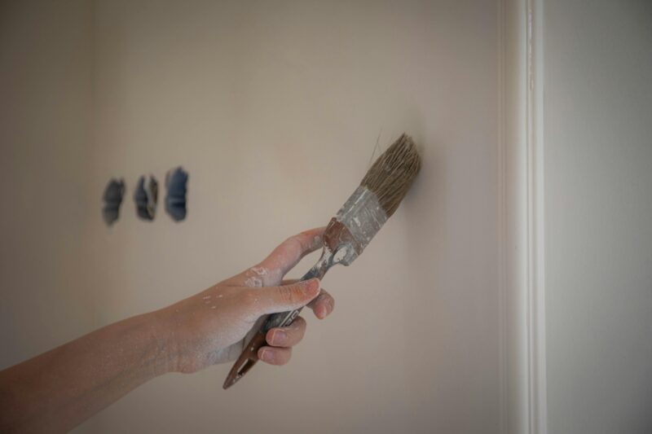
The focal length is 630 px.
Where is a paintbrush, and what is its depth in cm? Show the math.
Position in the image: (348, 231)
Edge pixels: (226, 387), (414, 146)
Span in the image = √((414 - 226)² + (387 - 146)²) = 306 px
Real span ≈ 23.8 cm
Distance = focal length × real span / span in the image = 630 × 23.8 / 306 = 49.0 cm
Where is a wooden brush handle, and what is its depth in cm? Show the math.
Position in the image: (273, 323)
Edge pixels: (224, 387), (330, 253)
Span in the image = √((330 - 224)² + (387 - 253)²) = 171 px
Real span ≈ 13.3 cm
Distance = focal length × real span / span in the image = 630 × 13.3 / 171 = 49.0 cm
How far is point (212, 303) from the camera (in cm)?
47.9
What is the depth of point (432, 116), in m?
0.51
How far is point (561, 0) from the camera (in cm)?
42.5
